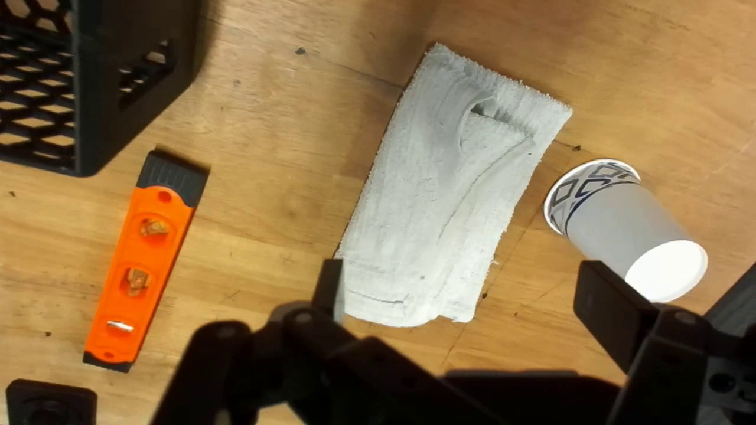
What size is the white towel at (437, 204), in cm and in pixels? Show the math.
Actual span: about 22.0 cm
Edge pixels: (380, 323), (500, 75)
Span in pixels = sqrt((500 - 380)^2 + (323 - 75)^2) = 276 px
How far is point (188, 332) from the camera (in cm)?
39.9
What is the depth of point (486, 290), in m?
0.397
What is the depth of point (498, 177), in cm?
31.1
